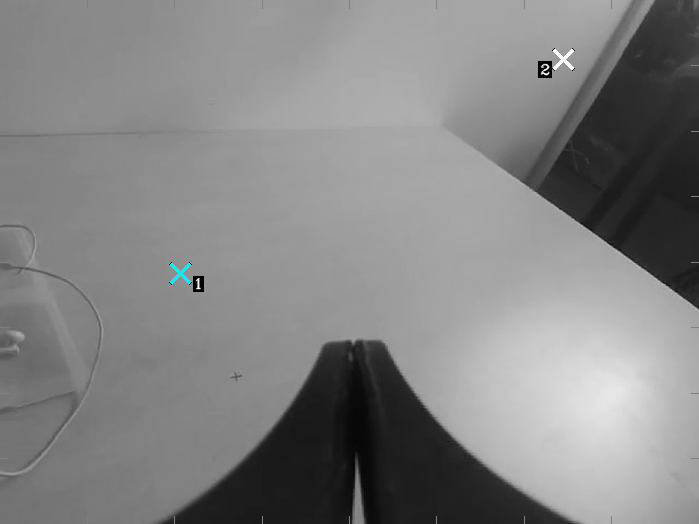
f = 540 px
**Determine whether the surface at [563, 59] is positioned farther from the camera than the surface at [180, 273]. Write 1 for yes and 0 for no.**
1

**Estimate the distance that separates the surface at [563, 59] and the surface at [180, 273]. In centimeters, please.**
108.1

